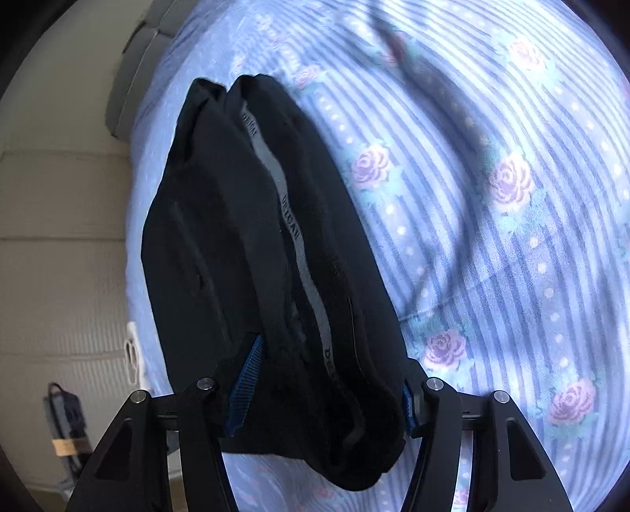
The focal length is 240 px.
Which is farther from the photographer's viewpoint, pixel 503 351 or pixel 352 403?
pixel 352 403

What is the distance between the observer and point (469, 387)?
0.072 meters

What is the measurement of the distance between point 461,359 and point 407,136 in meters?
0.091

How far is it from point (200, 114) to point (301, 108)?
0.066m

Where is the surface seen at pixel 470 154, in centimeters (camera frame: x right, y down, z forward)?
(5.6, -4.3, 6.9)

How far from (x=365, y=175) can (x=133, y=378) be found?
848 millimetres

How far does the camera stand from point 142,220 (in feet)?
1.607

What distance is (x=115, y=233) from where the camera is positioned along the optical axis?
57.12 inches

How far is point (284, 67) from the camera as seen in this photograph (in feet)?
0.445

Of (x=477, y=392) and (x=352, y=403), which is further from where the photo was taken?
(x=352, y=403)

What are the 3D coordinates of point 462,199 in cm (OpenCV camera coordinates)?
(5.1, -2.5, 7.4)

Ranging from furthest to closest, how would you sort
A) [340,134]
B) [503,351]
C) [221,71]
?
[221,71]
[340,134]
[503,351]

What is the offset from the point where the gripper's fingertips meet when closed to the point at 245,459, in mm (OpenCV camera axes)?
(-81, 169, 67)

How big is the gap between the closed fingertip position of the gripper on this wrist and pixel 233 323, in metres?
0.066

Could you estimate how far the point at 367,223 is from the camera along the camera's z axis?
0.329 feet

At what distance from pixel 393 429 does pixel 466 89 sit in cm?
14.0

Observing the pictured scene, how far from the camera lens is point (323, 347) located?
0.338 ft

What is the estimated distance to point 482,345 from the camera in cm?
7.0

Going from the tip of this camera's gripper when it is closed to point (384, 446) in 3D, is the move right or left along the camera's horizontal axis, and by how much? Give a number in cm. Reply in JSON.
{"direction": "right", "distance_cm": 2.7}

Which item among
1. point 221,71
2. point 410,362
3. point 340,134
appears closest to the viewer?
point 410,362

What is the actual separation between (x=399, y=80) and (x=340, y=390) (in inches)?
5.67

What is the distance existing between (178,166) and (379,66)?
0.494 feet

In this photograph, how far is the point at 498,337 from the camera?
0.066m

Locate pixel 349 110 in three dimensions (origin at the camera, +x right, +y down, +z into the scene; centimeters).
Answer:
(1.5, -8.0, 10.2)

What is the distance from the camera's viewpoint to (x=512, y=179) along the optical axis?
0.061 metres

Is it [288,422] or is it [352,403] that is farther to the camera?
[288,422]

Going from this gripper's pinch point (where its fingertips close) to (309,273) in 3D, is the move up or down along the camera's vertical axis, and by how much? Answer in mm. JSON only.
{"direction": "up", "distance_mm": 35}
